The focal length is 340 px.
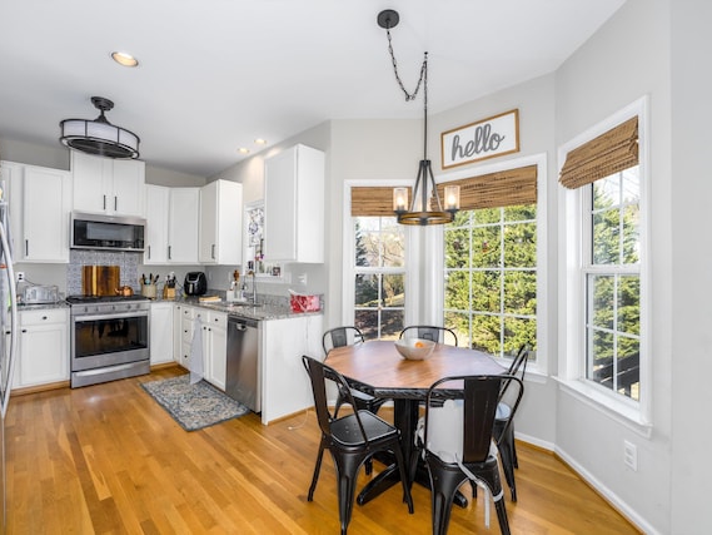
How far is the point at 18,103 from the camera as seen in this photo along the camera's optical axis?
3030mm

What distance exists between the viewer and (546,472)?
7.58ft

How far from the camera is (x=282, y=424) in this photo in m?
3.02

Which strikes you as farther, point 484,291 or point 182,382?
point 182,382

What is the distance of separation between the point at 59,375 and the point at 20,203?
6.31ft

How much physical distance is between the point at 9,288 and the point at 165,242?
3313 millimetres

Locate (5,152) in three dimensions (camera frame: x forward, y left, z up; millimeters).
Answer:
(3854, 4005, 1313)

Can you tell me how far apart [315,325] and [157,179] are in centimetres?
355

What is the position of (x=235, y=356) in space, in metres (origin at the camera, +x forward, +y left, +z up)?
(3.32, 1.18, -0.87)

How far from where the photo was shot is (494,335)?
116 inches

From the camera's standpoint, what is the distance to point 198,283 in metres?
5.08

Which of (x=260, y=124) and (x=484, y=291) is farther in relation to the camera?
(x=260, y=124)

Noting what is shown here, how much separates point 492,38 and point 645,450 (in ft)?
8.41

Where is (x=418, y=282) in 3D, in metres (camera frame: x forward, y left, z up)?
(3.28, -0.60, -0.15)

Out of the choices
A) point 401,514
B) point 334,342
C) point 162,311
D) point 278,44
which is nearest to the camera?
point 401,514

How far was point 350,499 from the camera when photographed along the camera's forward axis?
1736 mm

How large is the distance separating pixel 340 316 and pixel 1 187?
2.47 m

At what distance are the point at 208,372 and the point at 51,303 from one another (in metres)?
1.94

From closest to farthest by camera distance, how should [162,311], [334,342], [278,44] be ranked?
[278,44], [334,342], [162,311]

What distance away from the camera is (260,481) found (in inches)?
86.1

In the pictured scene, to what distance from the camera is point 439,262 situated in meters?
3.21

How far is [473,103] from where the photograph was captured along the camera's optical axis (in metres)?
2.97

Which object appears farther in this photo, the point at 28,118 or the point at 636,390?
the point at 28,118
